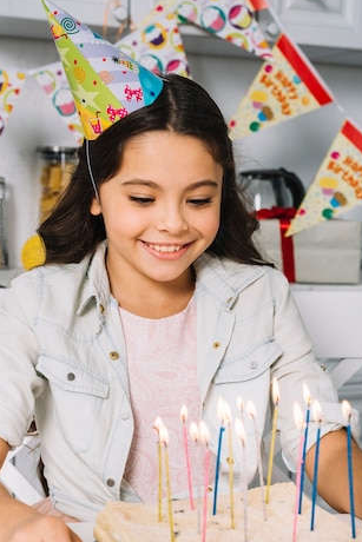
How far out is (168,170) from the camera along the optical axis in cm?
125

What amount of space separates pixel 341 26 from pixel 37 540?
2.13 meters

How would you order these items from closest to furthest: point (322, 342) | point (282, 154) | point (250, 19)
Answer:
point (322, 342), point (250, 19), point (282, 154)

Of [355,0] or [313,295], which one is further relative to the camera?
[355,0]

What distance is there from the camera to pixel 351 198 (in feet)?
7.20

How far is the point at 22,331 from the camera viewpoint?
1.25 m

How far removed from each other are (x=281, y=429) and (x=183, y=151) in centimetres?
40

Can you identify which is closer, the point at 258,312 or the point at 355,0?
the point at 258,312

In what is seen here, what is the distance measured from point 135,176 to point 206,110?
0.47 feet

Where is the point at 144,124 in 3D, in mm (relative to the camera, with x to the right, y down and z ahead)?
(-48, -194, 1283)

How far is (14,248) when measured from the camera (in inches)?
106

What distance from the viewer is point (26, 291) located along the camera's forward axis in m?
1.29

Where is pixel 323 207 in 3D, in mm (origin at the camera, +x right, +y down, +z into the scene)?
(329, -145, 2226)

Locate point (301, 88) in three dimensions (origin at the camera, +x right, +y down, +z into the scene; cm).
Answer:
(28, -43, 228)

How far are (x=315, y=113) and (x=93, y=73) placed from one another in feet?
6.12

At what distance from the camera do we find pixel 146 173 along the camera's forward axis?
49.4 inches

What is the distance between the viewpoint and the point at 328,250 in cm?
249

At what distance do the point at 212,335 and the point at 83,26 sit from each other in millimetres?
461

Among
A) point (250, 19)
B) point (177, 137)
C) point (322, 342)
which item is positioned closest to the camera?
point (177, 137)

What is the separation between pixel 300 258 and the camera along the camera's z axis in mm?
2488

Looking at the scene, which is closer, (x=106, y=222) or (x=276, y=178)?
(x=106, y=222)

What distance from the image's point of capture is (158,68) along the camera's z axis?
2.37 meters

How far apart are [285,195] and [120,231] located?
57.7 inches
